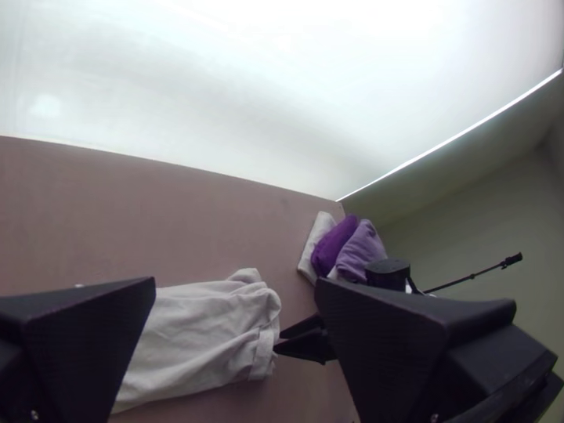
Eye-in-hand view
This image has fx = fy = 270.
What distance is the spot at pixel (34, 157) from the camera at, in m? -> about 0.268 m
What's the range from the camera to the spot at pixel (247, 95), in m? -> about 0.535 m
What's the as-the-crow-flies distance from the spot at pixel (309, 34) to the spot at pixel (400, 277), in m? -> about 0.444 m
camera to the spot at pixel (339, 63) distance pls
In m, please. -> about 0.516 m
